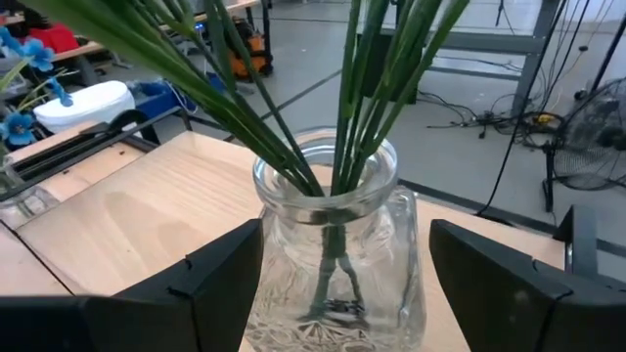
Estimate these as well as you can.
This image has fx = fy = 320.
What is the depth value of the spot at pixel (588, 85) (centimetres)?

around 233 centimetres

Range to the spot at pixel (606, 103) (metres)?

around 1.47 metres

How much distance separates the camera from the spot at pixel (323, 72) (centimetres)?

around 327 centimetres

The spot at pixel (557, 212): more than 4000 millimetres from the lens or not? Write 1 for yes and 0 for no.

0

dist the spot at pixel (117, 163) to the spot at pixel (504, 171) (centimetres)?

around 190 centimetres

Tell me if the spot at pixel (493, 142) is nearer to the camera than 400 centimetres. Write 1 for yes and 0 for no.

1

